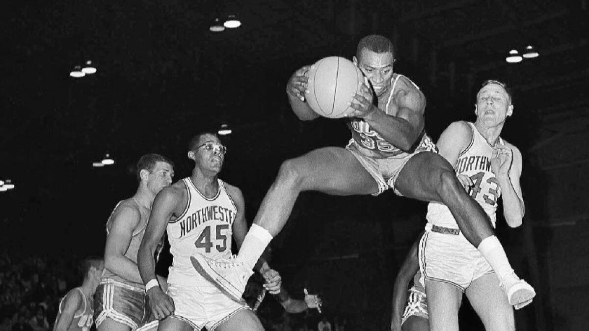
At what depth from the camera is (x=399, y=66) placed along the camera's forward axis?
11336mm

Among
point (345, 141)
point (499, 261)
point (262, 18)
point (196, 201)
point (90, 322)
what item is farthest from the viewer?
point (345, 141)

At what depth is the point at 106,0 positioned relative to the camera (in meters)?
9.80

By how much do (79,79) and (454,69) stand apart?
488 cm

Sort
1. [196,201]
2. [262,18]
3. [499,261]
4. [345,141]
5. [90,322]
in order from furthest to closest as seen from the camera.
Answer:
[345,141] > [262,18] > [90,322] > [196,201] > [499,261]

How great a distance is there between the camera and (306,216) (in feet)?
43.8

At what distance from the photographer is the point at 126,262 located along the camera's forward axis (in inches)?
237

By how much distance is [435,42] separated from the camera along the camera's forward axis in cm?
1137

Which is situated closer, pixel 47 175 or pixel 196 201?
pixel 196 201

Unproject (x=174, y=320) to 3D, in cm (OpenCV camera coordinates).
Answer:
(-72, 93, 538)

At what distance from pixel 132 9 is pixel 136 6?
2.1 inches

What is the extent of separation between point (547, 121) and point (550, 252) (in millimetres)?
1875

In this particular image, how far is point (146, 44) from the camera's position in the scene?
10875 millimetres

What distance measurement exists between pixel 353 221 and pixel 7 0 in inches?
234

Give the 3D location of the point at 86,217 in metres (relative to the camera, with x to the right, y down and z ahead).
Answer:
(-3.05, 0.76, 13.12)

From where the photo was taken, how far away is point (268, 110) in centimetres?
1304

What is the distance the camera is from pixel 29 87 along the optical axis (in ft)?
37.7

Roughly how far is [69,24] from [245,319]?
19.0 ft

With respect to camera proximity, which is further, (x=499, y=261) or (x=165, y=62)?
(x=165, y=62)

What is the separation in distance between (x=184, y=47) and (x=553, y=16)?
14.8 feet

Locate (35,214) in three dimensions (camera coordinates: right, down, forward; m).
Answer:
(-3.74, 0.70, 12.95)

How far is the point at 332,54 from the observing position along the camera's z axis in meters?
11.3

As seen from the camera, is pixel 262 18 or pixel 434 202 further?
pixel 262 18
